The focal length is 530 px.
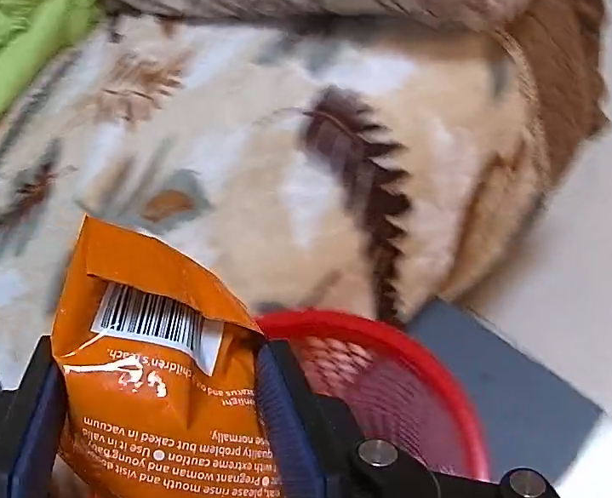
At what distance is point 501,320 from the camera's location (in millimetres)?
573

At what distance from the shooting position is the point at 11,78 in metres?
0.623

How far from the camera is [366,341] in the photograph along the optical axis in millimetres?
273

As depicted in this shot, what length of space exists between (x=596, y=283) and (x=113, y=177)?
0.559 metres

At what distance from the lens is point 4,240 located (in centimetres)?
44.5

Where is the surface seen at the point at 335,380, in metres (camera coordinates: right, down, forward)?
(0.019, 0.075, 0.296)

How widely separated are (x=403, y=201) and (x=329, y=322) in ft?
0.368

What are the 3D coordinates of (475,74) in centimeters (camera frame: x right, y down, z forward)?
(13.4, -12.6, 36.8)

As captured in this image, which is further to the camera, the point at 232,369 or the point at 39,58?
the point at 39,58

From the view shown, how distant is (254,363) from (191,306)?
2.0 centimetres

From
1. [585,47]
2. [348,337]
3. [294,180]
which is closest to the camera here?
[348,337]

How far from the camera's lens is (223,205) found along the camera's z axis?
0.363 m

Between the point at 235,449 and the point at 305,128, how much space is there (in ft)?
0.975

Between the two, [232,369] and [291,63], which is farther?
[291,63]

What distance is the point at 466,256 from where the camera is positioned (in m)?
0.433

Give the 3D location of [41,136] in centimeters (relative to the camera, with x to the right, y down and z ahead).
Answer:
(-30.4, -13.2, 54.2)

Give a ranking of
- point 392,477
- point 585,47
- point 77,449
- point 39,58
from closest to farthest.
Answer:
point 392,477, point 77,449, point 585,47, point 39,58

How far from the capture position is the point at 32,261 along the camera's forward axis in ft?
1.330

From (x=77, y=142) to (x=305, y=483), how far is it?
503 millimetres

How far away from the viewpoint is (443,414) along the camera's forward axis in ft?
0.790

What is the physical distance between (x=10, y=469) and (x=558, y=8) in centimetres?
48.5

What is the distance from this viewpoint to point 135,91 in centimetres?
49.2

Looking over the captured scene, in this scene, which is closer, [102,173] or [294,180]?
[294,180]
